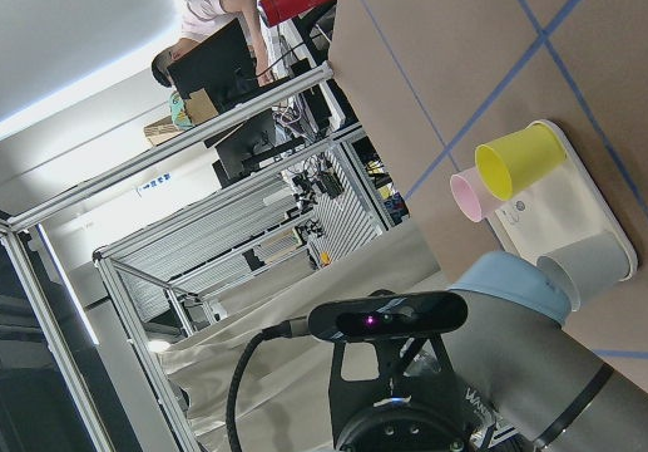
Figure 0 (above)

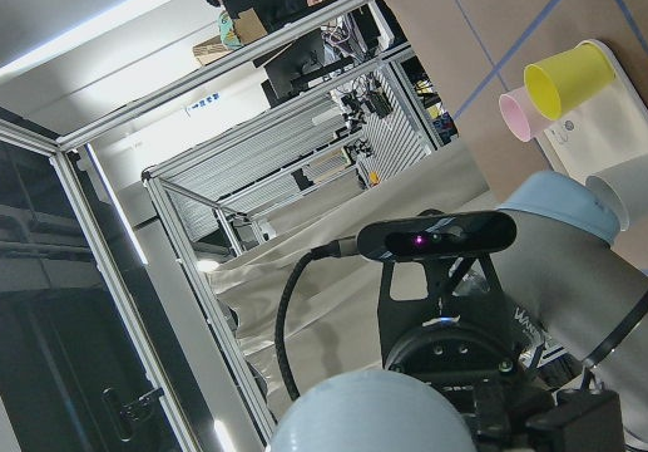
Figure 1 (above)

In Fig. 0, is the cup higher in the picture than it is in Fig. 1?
No
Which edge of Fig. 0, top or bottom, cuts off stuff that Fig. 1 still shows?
Bottom
